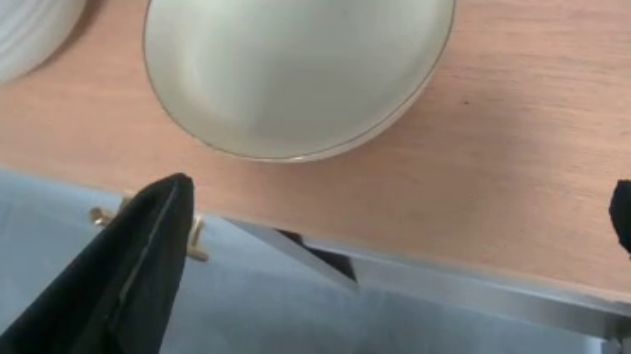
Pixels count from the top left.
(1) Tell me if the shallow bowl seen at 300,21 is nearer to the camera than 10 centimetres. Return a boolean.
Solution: false
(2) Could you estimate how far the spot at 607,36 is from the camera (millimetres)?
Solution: approximately 207 millimetres
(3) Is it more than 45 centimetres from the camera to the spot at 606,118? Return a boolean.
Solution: false
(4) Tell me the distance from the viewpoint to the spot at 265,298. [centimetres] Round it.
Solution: approximately 105 centimetres
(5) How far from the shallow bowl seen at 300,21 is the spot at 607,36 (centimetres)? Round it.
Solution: approximately 13 centimetres
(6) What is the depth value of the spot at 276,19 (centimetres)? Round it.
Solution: approximately 26 centimetres
